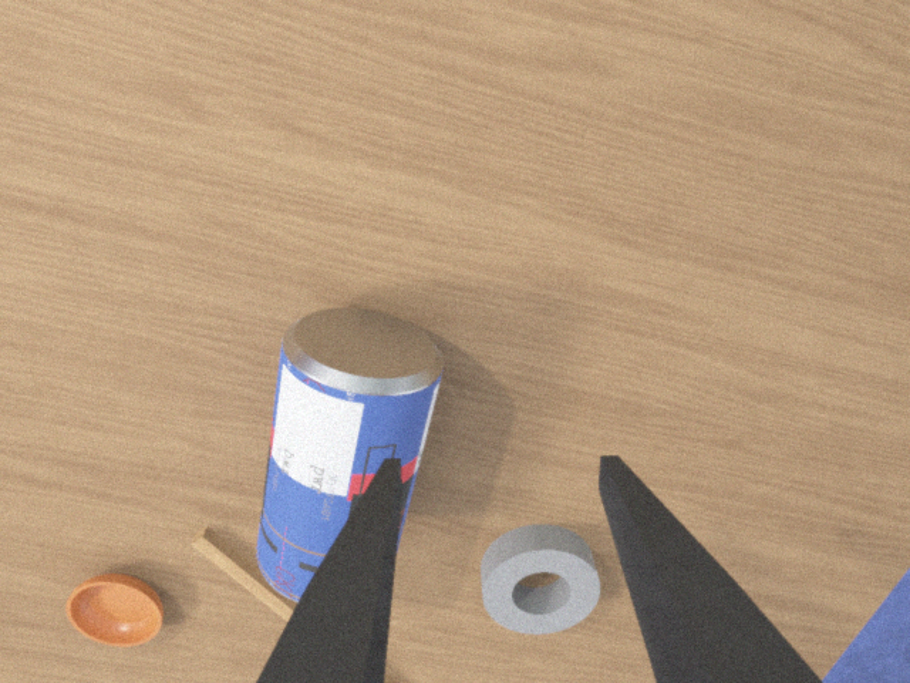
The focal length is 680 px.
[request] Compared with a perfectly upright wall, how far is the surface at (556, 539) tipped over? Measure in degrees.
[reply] 0
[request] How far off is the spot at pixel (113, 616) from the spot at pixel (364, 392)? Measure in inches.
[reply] 10.0
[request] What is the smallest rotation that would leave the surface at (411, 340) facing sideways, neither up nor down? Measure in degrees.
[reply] 0
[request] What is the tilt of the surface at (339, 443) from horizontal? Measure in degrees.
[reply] 5
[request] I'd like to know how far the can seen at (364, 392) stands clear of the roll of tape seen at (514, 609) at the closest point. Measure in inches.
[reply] 2.2
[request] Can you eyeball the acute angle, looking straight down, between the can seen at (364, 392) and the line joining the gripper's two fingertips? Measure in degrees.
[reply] 77
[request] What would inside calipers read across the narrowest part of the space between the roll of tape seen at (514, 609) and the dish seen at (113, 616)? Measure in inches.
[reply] 7.0
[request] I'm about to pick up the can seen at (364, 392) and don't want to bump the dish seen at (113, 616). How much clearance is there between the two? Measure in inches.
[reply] 3.6
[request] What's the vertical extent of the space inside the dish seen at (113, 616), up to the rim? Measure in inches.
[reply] 0.4
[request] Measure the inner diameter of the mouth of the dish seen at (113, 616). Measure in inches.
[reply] 1.8
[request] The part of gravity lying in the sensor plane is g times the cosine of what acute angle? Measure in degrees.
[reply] 63
